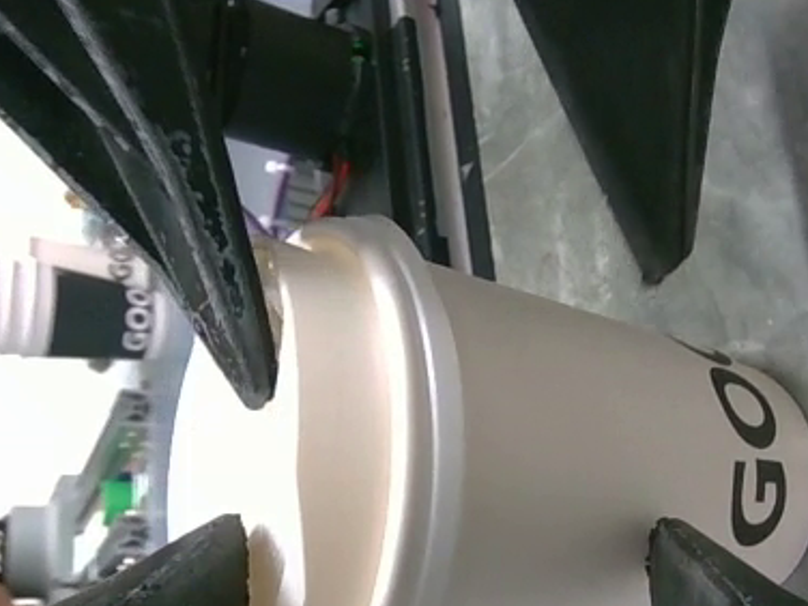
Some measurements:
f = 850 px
The camera sees the cup seen at (463, 458) at a depth of 4.9 inches.
Relative to the jaws, the side-to-side position of the cup seen at (463, 458) is 0.1 inches right.
